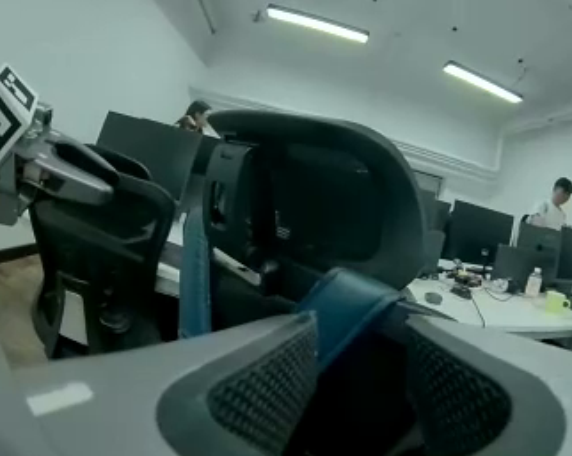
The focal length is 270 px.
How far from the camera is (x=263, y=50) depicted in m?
3.458

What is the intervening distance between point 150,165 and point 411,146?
3389mm

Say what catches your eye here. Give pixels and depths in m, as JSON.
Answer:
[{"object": "chair", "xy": [317, 194], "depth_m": 0.266}]

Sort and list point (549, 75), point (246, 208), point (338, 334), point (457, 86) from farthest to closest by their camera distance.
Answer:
point (457, 86) > point (549, 75) > point (246, 208) > point (338, 334)

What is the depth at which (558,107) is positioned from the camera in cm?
204.1

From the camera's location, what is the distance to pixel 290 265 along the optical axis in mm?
279

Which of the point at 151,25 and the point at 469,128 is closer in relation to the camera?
the point at 151,25

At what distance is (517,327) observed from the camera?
70.9 cm

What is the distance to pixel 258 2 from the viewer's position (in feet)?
9.145

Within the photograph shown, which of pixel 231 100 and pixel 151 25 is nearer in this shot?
pixel 151 25

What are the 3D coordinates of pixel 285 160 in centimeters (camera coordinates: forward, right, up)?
(26.5, -0.2, 6.7)

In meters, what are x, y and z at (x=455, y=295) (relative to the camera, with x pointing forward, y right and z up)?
(1.008, 0.715, -0.320)

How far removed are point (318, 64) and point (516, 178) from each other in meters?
3.364

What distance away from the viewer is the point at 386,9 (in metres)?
2.251

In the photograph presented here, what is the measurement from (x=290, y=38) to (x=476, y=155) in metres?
3.360

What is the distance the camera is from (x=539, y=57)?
69.62 inches

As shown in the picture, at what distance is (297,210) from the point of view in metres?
0.285

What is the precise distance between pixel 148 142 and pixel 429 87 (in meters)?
3.731
